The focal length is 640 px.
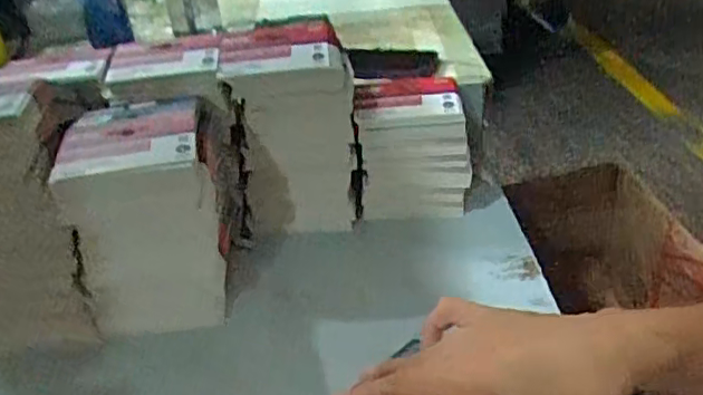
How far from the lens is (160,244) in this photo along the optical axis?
1.611ft

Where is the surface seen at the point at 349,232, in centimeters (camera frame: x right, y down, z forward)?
(-0.2, 3.4, 62.5)

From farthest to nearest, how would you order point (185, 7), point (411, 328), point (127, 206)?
1. point (185, 7)
2. point (411, 328)
3. point (127, 206)

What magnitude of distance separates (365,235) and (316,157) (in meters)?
0.091

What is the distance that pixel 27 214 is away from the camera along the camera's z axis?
46.2cm

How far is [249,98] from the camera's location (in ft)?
1.868

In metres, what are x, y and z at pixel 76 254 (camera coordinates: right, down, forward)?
(-0.208, 0.043, 0.483)

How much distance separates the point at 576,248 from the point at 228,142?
0.587 metres

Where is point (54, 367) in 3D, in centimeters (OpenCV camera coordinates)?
(-22.2, 12.7, 47.8)

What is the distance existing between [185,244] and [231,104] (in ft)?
0.479

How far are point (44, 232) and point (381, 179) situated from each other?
296mm

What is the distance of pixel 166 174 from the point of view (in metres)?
0.450

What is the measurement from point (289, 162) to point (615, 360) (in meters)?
0.373

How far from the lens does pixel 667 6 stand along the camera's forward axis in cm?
79.8

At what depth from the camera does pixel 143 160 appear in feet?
1.482

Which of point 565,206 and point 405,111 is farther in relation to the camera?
point 565,206

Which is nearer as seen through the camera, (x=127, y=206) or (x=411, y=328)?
(x=127, y=206)

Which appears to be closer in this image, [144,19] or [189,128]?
[189,128]

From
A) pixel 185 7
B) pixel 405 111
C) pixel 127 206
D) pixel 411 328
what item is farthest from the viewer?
pixel 185 7

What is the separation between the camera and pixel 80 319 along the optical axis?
0.500 m

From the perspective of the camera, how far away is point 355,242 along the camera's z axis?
2.020 feet

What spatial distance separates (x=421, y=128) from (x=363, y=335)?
0.199 meters

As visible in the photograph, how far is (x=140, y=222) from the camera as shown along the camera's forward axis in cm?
47.6
